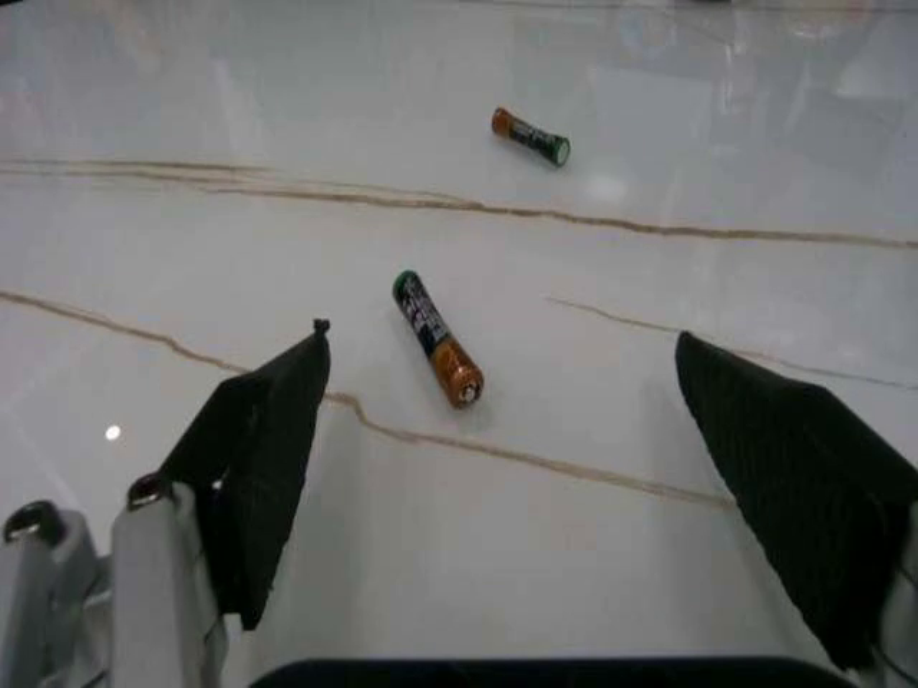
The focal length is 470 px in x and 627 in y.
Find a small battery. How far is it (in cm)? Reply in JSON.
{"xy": [461, 379], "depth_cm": 11.7}
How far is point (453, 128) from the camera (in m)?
0.23
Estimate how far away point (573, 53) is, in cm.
29.7
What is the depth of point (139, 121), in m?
0.27
